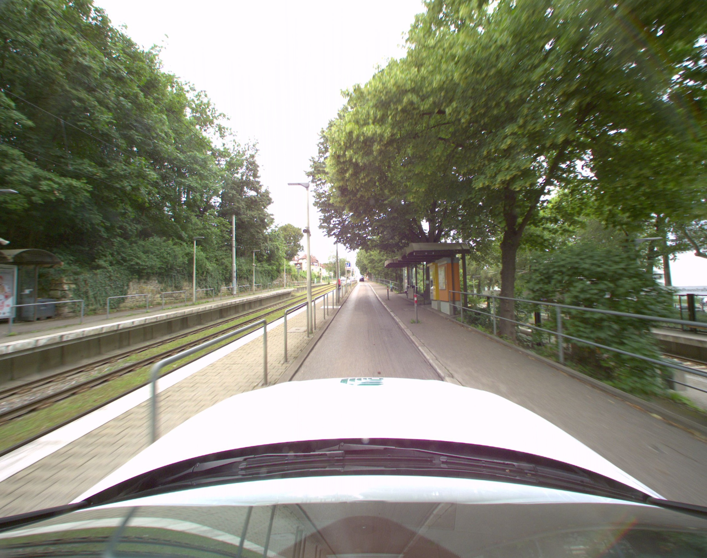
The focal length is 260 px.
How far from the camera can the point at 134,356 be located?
30.3 feet

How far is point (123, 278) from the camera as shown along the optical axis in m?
14.2

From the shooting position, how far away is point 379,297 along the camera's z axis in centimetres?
1911

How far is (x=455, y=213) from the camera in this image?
7362 mm

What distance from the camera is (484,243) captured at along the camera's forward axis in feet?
46.0

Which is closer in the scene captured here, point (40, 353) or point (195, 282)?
point (40, 353)

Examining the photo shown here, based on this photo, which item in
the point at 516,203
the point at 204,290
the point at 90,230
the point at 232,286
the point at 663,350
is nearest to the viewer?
the point at 516,203

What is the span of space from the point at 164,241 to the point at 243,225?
8950 mm

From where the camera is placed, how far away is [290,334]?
7.03 m

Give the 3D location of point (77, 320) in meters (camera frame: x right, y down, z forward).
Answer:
(-11.70, 1.78, 11.01)

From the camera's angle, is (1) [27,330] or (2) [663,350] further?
(2) [663,350]

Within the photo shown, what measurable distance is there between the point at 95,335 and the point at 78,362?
3.33 ft

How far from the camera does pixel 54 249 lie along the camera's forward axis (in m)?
13.3

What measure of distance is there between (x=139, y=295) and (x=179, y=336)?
556 cm

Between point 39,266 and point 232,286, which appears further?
point 232,286

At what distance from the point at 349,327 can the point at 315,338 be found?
5.72 feet

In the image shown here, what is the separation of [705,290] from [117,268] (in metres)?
30.5

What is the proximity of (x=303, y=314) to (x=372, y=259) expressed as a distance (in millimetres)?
27685

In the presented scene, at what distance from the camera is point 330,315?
1071cm

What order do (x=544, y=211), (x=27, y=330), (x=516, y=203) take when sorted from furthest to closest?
(x=27, y=330) → (x=544, y=211) → (x=516, y=203)

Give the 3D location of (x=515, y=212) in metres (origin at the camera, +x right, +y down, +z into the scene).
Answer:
(4.97, -2.02, 8.38)

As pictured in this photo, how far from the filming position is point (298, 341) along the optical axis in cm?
635

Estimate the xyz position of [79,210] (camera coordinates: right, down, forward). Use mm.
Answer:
(-11865, -2794, 11239)
